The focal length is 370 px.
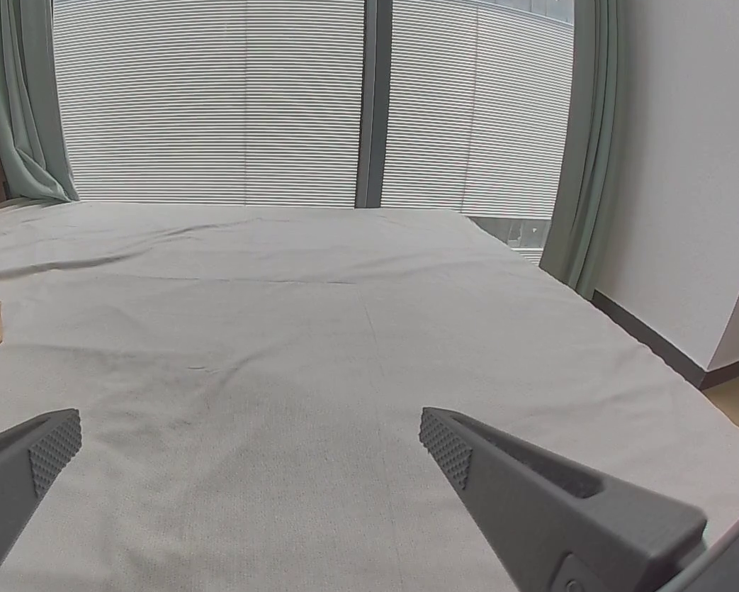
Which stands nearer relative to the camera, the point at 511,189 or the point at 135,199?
the point at 135,199

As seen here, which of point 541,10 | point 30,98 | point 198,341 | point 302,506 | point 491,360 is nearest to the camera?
point 302,506

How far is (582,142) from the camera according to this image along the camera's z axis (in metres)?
1.51

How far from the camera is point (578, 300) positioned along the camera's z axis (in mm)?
896

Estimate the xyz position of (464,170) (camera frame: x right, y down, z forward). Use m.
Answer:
(0.430, -0.522, 1.570)

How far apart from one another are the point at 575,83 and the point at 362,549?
1838 mm

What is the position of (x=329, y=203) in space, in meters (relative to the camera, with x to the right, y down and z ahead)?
(-0.159, -0.380, 1.501)

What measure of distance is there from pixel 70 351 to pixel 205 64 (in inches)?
48.90

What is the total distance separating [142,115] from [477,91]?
141.1 cm

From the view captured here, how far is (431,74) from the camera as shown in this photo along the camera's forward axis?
135.8cm

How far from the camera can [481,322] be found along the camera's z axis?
2.434 feet

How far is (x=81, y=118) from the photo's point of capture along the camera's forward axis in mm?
1051

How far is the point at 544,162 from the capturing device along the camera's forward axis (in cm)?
164.9

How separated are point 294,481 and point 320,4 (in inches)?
62.54

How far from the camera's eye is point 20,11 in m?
0.68

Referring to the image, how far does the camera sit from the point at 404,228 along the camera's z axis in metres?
1.26

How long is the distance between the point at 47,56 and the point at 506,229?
212.0 cm

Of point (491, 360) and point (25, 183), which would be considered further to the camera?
point (25, 183)

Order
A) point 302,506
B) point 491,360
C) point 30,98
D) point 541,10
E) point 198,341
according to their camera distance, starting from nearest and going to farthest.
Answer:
1. point 302,506
2. point 198,341
3. point 491,360
4. point 30,98
5. point 541,10

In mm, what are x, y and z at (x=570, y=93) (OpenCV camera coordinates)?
(996, -867, 1537)

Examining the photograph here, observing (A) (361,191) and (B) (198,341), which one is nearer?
(B) (198,341)

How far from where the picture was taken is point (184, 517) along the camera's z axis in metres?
0.31

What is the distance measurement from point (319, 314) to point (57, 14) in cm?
160.5
